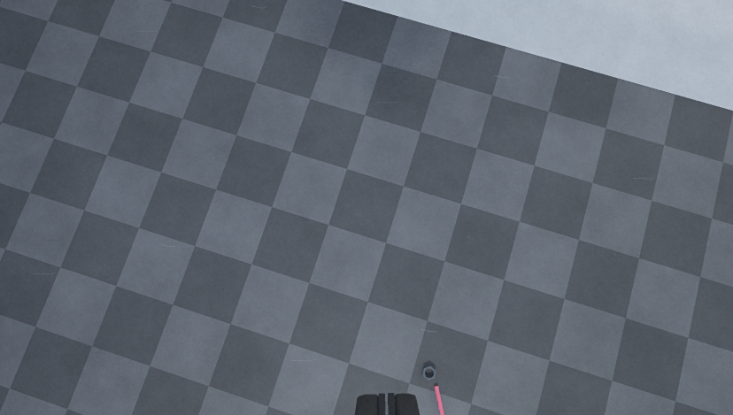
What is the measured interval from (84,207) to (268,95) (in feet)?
0.589

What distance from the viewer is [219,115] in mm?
401

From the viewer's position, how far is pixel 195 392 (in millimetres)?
364

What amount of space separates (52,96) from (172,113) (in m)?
0.107

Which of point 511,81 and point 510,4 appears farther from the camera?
point 510,4

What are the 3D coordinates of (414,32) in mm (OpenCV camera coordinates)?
(43, -154, 412)

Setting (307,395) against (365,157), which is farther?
(365,157)

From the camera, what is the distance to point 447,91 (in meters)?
0.403

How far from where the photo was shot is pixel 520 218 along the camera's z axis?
38.4cm

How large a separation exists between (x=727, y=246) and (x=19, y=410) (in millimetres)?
575

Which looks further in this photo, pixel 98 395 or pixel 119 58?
pixel 119 58

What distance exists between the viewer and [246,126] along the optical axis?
1.309 feet

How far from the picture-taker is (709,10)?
1.239m

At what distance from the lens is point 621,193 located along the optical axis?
0.387 meters

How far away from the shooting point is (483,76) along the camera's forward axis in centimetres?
40.5

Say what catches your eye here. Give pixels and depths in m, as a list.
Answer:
- nut (433, 375): 0.360 m

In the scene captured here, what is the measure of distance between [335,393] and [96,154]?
0.923 ft

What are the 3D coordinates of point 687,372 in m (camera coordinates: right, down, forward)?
(0.249, 0.127, 0.363)
